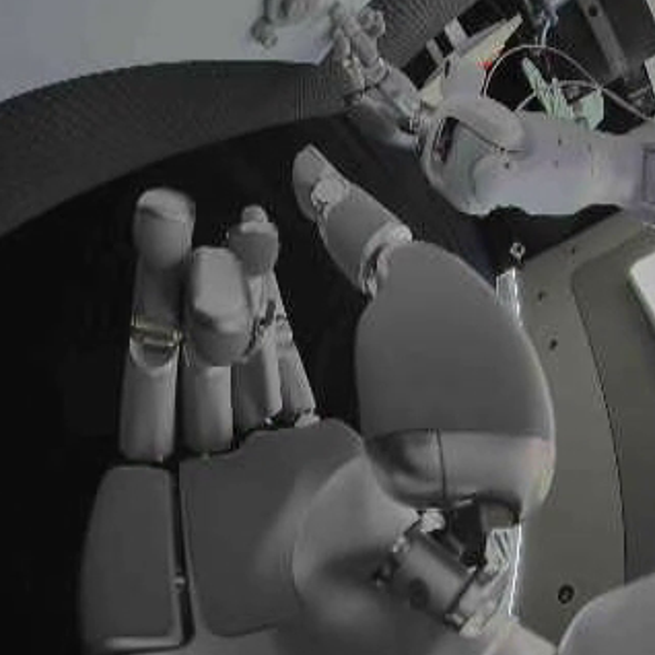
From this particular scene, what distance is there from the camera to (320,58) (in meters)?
0.313

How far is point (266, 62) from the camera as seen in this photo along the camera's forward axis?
9.86 inches

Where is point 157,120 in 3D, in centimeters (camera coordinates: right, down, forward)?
(-16.9, -15.6, 20.7)

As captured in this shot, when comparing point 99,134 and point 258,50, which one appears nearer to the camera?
point 99,134

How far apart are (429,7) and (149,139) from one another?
500 mm

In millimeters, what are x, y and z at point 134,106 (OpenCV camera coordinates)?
(-167, -144, 168)

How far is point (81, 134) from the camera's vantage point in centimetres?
14.3

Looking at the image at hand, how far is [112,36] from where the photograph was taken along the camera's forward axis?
97mm

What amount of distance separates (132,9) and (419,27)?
1.808ft

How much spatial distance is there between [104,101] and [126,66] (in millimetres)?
32

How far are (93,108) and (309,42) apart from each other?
25.3 centimetres

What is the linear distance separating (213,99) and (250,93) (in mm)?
63

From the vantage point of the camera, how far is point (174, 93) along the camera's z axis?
19.3cm

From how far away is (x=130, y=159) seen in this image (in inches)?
8.79

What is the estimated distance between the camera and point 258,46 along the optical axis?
0.690 ft

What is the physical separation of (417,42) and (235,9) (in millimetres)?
538

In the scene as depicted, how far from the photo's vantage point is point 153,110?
0.190m

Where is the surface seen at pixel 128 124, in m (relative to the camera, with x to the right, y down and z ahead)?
(-0.181, -0.138, 0.180)

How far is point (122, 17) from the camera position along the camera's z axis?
0.092 metres
